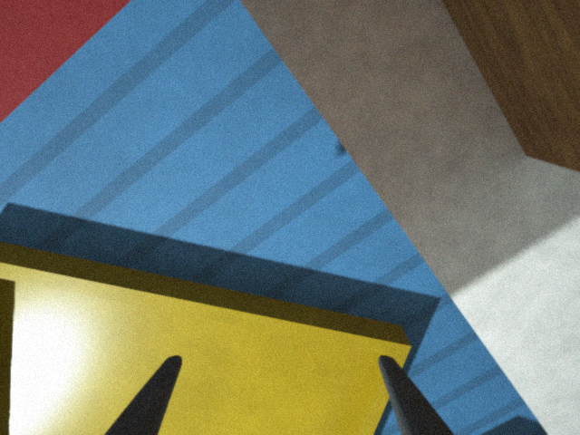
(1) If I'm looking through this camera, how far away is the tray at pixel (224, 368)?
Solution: Approximately 21.1 centimetres.
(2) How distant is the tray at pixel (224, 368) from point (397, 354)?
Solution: Approximately 9.2 centimetres.
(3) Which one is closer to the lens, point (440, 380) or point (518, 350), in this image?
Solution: Point (440, 380).
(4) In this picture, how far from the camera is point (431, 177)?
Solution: Approximately 91.6 centimetres.
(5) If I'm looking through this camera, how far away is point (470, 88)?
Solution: Approximately 85.2 centimetres.
